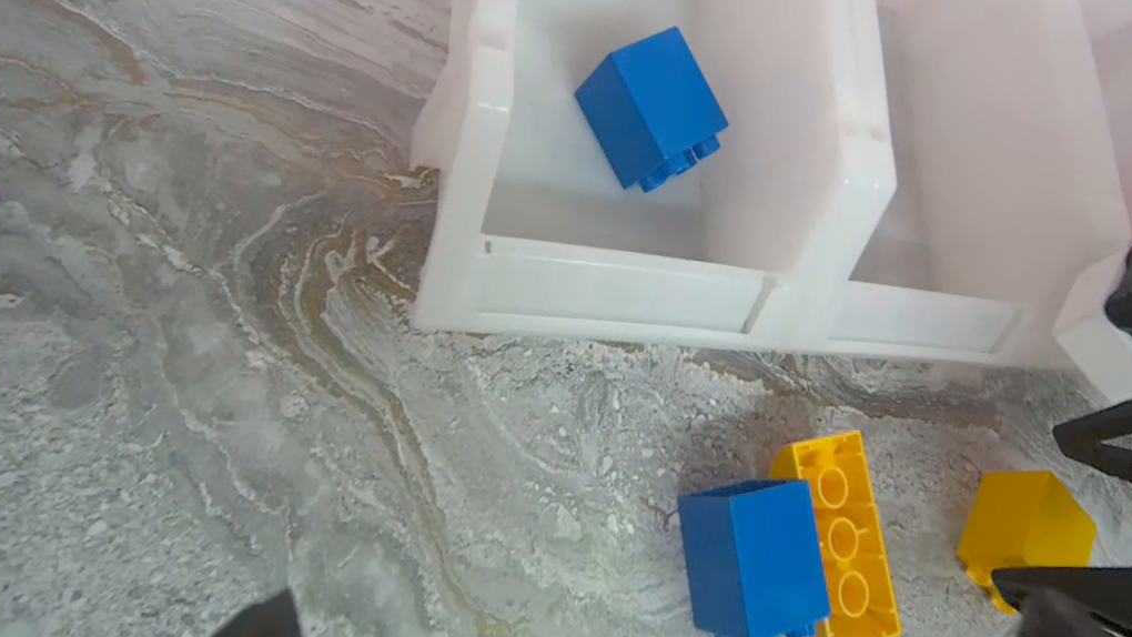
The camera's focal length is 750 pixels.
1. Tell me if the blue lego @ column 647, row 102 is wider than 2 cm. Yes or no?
Yes.
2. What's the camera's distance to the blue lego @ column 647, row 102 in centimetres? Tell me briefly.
Maybe 24.8 cm.
